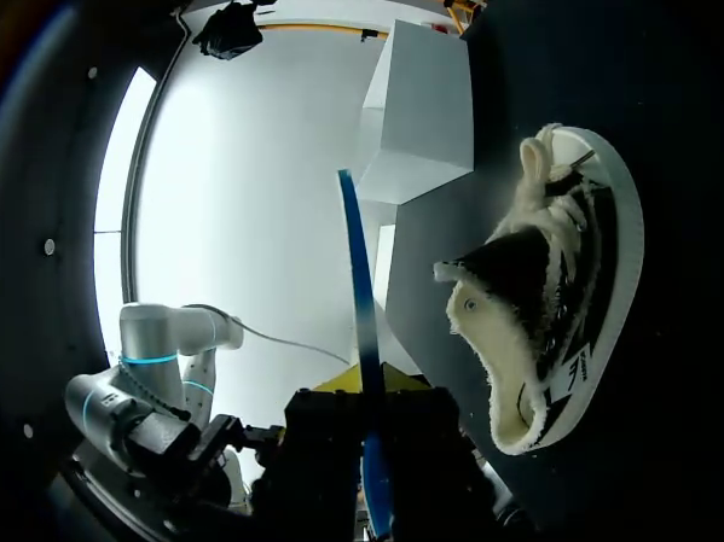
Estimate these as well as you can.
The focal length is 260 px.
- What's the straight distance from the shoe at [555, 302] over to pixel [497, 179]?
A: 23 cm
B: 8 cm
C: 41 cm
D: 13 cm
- A
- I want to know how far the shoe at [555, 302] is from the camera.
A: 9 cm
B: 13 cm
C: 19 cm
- A
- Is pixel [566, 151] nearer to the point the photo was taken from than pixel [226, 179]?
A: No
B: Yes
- B
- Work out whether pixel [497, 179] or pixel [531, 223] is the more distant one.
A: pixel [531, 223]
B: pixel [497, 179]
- B
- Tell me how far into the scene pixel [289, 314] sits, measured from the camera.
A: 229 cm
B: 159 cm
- B
